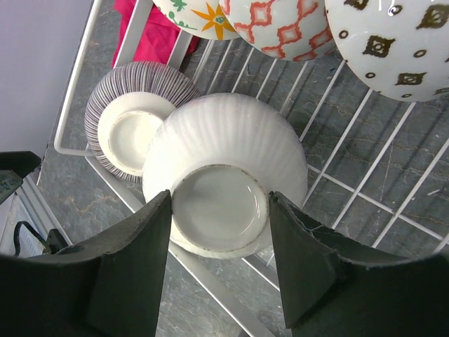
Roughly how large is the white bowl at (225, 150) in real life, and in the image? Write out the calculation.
True size ≈ 10.3 cm
Edges: (172, 239), (274, 111)
Size in pixels = sqrt((274 - 172)^2 + (239 - 111)^2) = 164 px
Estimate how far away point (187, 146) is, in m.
0.152
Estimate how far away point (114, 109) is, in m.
0.205
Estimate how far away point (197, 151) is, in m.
0.149
